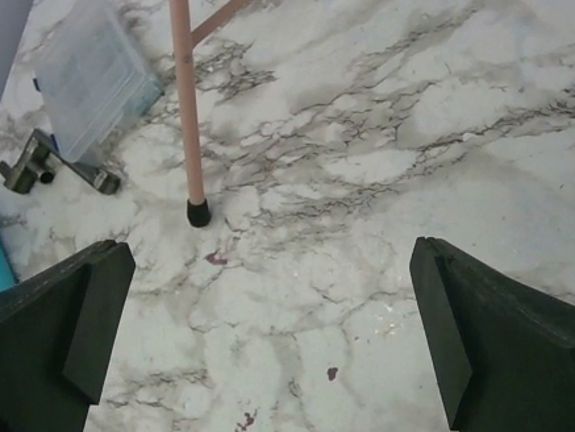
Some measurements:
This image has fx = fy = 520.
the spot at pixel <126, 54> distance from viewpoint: 0.547 m.
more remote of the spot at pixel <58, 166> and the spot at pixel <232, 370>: The spot at pixel <58, 166>.
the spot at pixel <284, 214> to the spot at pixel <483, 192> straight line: 0.157 m.
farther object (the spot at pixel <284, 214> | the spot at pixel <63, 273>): The spot at pixel <284, 214>.
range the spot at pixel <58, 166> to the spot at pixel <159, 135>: 0.183 m.
